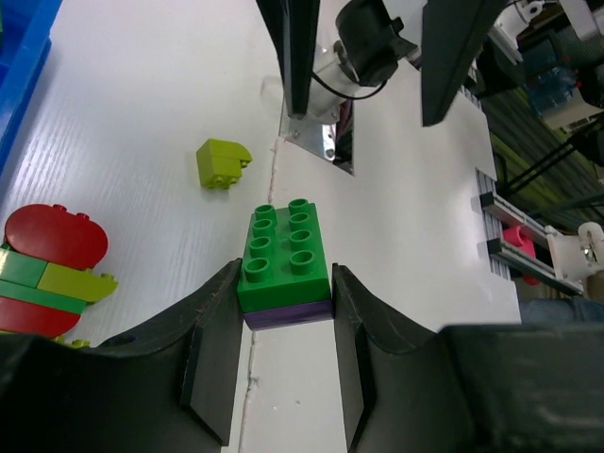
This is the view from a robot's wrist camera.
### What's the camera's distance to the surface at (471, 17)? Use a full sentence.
Seen from the camera, the surface at (471, 17) lies at a depth of 129 millimeters.

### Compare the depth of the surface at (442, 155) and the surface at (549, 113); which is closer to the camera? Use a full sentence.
Out of the surface at (442, 155) and the surface at (549, 113), closest to the camera is the surface at (442, 155).

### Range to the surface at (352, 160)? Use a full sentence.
As far as I can tell, the surface at (352, 160) is 541 millimeters from the camera.

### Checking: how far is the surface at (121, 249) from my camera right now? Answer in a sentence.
The distance from the camera to the surface at (121, 249) comes out to 311 millimeters.

